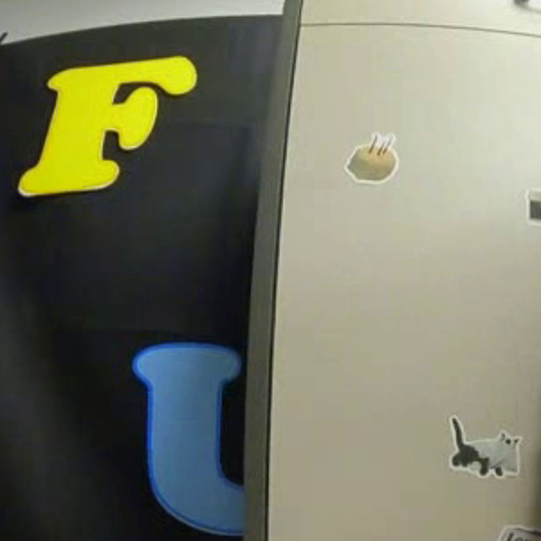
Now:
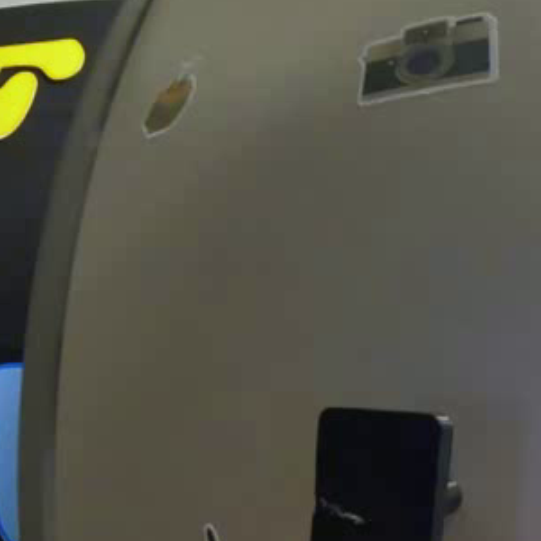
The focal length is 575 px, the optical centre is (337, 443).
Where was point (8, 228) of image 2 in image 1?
[151, 228]
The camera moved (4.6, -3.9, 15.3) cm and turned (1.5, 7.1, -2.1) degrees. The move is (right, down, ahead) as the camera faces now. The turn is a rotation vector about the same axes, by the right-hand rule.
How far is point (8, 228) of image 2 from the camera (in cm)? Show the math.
Match in image 1: (151, 228)
Lens distortion: too large to triangulate
Depth by eye ≈ 56.0 cm
